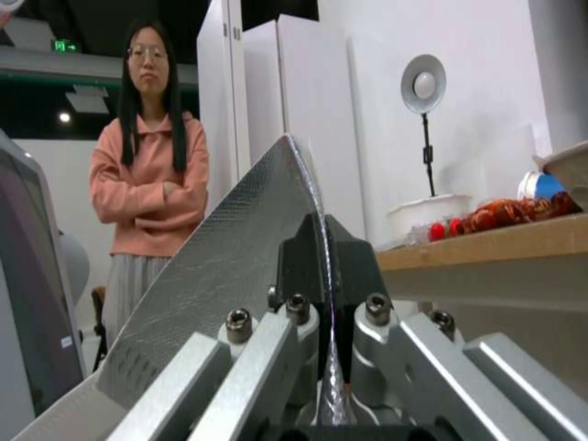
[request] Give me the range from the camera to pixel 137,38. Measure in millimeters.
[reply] I'd estimate 1033 mm.
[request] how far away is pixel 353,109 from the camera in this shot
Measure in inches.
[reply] Roughly 67.8 in.
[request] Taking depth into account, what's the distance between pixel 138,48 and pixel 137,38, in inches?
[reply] roughly 1.3 in
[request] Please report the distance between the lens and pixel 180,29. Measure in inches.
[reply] Roughly 160.2 in.
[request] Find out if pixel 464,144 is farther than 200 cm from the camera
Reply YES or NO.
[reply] NO.
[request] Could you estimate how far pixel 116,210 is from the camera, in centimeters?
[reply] 99.7 cm, roughly.
